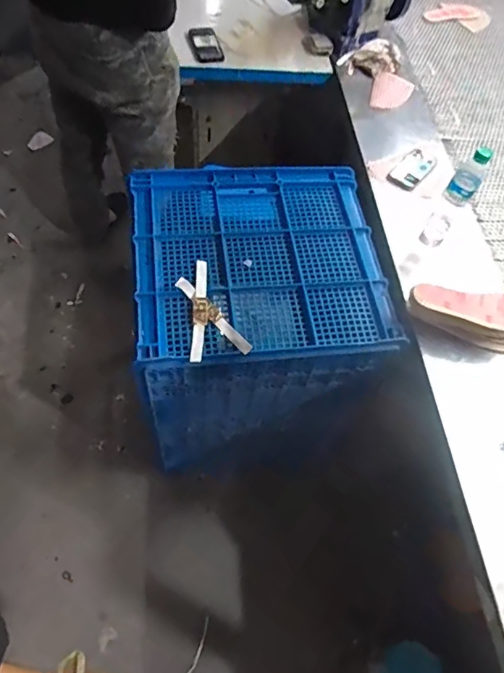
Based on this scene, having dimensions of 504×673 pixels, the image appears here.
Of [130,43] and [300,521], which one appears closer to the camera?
[130,43]

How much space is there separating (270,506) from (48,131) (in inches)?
76.71

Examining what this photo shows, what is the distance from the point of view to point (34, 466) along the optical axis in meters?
1.53

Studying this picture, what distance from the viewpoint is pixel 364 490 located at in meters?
1.37

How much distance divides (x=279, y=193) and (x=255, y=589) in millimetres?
1082

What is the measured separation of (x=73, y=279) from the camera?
1885mm

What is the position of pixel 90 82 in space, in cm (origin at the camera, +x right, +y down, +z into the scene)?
(-44.9, -70.7, 133.2)

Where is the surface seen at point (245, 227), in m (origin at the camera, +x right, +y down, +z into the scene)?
(-0.016, -0.246, 1.079)

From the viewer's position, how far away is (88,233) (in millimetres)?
1937

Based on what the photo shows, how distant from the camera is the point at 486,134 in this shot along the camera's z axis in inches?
55.63

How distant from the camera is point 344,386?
4.367 feet

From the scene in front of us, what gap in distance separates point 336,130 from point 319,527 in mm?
1460

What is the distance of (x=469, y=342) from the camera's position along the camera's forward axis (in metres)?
0.97

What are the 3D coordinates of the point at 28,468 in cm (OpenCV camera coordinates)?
(-71.1, 42.1, 152.2)

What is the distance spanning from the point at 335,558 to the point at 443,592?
31.8cm

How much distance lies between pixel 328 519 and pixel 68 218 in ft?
5.03

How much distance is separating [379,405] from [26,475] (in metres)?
1.11

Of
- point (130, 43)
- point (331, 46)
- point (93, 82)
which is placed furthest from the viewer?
point (331, 46)

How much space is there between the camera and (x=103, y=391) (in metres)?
1.67

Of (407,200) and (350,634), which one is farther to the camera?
(350,634)

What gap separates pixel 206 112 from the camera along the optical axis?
5.760 ft

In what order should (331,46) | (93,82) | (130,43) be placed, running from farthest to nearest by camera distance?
(331,46) > (93,82) > (130,43)
